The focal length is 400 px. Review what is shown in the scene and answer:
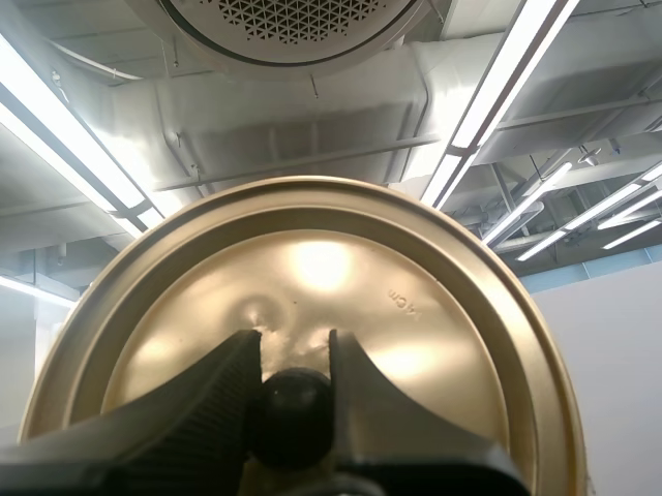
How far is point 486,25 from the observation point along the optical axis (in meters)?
2.277

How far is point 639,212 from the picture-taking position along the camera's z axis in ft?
17.298

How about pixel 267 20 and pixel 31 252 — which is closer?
pixel 267 20

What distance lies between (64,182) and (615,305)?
7.883ft

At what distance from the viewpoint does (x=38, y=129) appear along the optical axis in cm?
146.3

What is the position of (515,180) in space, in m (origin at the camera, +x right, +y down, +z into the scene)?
(2.100, -0.790, 4.749)

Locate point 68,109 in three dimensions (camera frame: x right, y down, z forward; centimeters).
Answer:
(-99.5, -51.0, 146.8)

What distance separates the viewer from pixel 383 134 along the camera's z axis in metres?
2.321

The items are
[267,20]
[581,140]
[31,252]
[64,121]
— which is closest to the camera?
[267,20]

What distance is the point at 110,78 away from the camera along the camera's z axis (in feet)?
6.790

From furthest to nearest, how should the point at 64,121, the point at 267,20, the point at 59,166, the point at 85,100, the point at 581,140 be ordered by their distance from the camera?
the point at 581,140 > the point at 85,100 > the point at 59,166 > the point at 64,121 > the point at 267,20

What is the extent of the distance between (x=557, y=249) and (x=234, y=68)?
5759 mm

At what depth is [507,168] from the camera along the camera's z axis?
15.031 ft

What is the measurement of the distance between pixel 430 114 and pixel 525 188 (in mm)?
2860

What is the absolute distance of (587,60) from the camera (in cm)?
221.6

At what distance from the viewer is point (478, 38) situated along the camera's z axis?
2288 mm

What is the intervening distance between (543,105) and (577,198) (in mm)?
3323

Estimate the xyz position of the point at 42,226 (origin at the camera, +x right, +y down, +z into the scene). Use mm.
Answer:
(-1788, -121, 2409)

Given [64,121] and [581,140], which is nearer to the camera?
[64,121]

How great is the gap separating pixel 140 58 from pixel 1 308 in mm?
2813

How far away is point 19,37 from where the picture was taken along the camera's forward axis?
49.41 inches

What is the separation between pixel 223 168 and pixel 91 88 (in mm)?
735

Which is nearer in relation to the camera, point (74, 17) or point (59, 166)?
point (59, 166)
